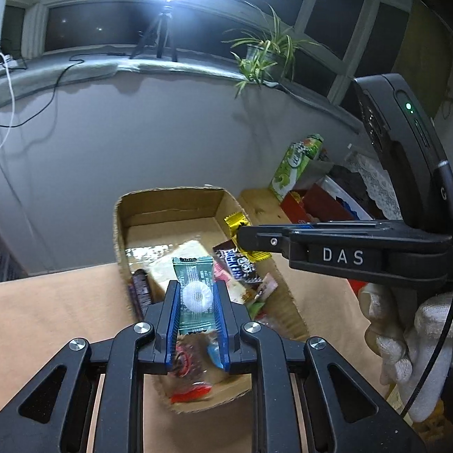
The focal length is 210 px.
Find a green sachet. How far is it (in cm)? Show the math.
Position in the image: (194, 273)
Opposite edges: (192, 257), (195, 332)
Size in the image = sqrt((195 - 192)**2 + (332 - 257)**2) = 75 px
Real size ~ 4.2 cm
Distance = focal length * real size / size in the image = 210 * 4.2 / 75 = 11.8 cm
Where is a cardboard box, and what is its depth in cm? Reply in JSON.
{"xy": [165, 217], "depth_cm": 31.6}
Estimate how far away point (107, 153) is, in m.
0.519
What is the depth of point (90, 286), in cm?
23.7
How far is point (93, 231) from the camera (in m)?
0.724
